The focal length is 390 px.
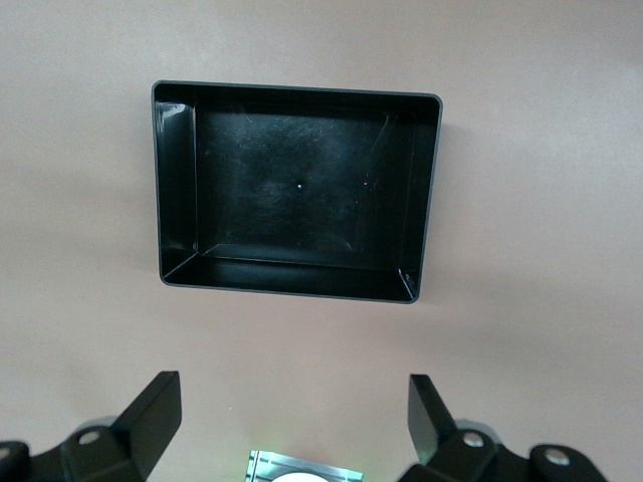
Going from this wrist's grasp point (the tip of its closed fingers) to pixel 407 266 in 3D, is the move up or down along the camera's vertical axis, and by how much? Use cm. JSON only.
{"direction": "up", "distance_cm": 2.7}

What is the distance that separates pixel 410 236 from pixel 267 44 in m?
0.32

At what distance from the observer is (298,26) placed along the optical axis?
1.634 feet

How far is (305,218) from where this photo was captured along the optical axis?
557 millimetres

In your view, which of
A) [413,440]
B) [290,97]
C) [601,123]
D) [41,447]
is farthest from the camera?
[41,447]

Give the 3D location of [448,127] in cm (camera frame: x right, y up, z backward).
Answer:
(16.5, 15.4, -51.5)

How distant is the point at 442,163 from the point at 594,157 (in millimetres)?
199

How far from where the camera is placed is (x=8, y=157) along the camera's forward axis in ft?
1.84

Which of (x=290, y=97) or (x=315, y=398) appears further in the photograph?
(x=315, y=398)

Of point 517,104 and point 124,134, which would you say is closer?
point 517,104

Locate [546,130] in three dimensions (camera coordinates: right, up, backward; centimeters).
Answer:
(29.2, 14.8, -50.8)

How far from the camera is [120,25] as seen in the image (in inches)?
20.11

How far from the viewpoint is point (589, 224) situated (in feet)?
1.75

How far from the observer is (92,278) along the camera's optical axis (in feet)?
1.96

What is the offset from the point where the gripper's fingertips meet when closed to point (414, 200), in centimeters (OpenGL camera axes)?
(13.1, 11.6, -35.3)

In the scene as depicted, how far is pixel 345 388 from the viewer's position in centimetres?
61.5

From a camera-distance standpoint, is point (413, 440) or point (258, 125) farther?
point (258, 125)

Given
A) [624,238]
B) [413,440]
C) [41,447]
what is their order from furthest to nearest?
[41,447]
[624,238]
[413,440]

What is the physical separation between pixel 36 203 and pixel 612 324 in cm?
87.0

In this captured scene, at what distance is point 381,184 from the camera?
0.54 m

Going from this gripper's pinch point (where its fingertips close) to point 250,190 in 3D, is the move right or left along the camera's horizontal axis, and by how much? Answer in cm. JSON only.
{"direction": "left", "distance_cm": 9.3}

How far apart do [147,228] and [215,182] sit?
0.420 ft

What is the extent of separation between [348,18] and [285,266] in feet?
1.11

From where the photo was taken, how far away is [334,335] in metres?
0.60

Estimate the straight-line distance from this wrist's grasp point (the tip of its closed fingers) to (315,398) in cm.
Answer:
49.6

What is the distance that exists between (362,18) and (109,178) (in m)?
0.41

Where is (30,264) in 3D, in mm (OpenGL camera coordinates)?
(-456, -34, -599)
